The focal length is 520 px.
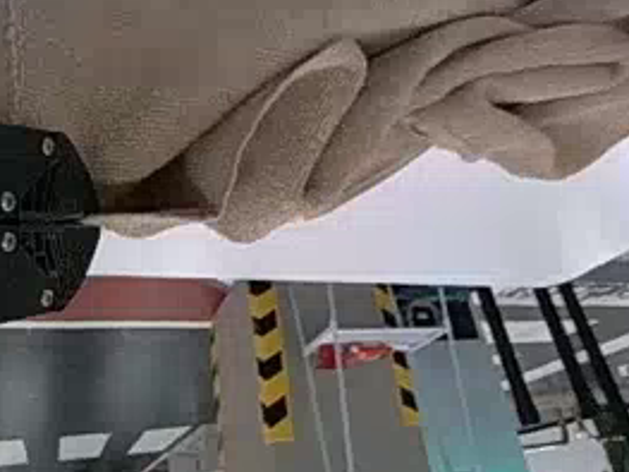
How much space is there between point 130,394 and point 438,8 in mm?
4711

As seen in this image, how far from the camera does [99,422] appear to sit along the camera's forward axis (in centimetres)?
531.3

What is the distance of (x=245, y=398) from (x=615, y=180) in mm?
2152

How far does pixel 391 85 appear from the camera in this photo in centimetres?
27.6

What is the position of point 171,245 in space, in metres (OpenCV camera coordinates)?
(-0.143, 0.009, 0.508)

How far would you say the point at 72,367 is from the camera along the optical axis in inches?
138.75

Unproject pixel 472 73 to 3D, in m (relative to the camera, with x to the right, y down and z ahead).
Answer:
(0.084, -0.088, 0.283)

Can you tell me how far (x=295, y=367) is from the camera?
2.262m

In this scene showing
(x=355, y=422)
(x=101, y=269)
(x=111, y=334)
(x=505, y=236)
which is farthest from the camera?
(x=111, y=334)

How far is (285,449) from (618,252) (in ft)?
5.515

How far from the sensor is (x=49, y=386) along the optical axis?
150.84 inches

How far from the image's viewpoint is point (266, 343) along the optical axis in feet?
7.442

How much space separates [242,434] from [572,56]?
94.98 inches

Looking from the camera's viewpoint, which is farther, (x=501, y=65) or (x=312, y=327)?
(x=312, y=327)

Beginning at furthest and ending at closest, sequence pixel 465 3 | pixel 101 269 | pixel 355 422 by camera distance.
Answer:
pixel 355 422 → pixel 101 269 → pixel 465 3

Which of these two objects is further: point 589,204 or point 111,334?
point 111,334

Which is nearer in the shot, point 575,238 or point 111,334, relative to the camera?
point 575,238

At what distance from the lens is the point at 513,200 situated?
0.552 metres

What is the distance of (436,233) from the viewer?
0.592 metres

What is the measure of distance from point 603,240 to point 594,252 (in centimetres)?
3.5

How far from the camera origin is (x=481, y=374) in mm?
2811

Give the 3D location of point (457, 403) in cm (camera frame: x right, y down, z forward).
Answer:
(68.0, 80.1, 257.5)

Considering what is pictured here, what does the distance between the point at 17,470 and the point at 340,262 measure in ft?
28.858
